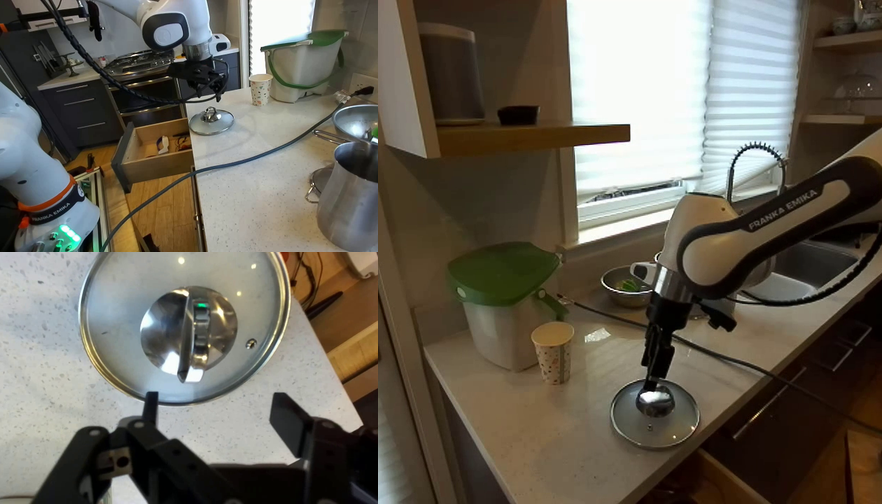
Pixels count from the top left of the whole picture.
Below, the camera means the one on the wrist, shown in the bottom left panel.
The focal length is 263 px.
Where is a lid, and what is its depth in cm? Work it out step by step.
Position in the image: (121, 335)
Endpoints: (80, 325), (286, 325)
Apparent size = 286 − 80 = 206 px
Real size ≈ 17.3 cm
Distance from the camera = focal length × real size / apparent size = 263 × 17.3 / 206 = 22.1 cm
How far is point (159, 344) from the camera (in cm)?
20.2
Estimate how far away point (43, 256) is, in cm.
18.9
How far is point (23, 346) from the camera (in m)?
0.227
